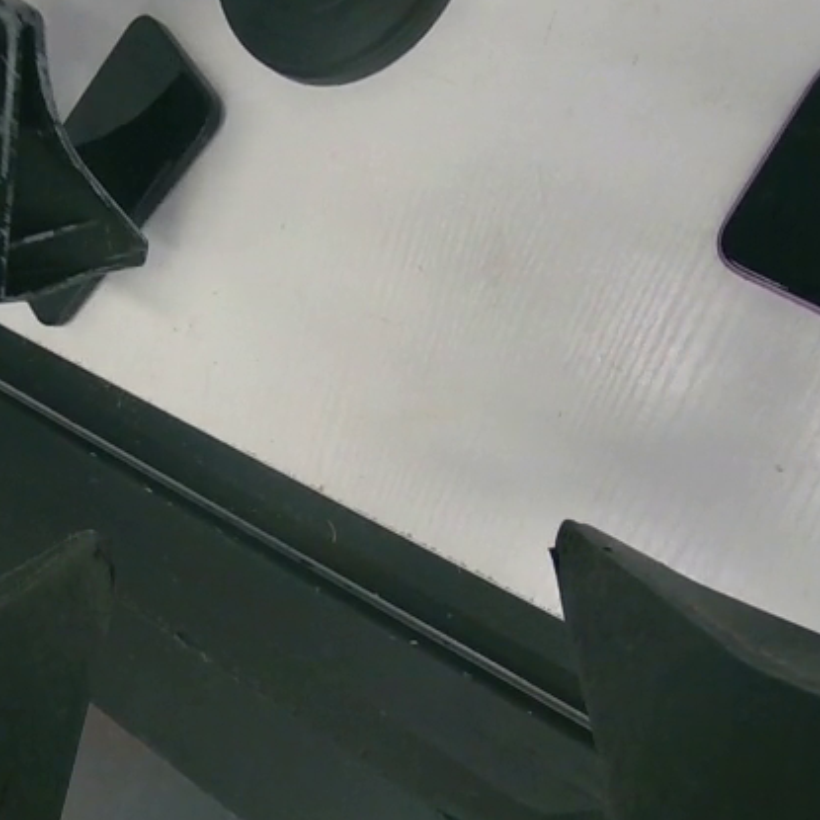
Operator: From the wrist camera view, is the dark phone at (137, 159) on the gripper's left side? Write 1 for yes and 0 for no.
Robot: 1
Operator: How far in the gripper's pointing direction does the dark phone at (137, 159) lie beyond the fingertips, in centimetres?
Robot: 25.0
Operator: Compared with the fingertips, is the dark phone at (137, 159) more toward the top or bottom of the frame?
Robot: top
